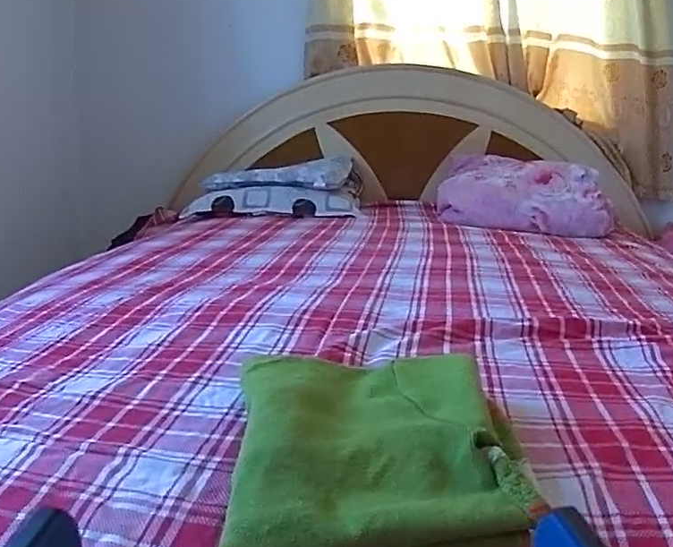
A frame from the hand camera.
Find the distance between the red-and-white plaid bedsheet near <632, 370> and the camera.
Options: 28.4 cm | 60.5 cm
60.5 cm
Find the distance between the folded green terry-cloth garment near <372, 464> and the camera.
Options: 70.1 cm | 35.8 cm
35.8 cm
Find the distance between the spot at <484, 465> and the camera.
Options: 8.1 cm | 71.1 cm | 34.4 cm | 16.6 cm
34.4 cm
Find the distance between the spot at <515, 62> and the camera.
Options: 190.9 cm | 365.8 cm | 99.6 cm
190.9 cm
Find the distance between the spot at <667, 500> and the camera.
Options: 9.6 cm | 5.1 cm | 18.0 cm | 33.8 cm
33.8 cm
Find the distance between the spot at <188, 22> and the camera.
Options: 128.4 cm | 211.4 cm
211.4 cm
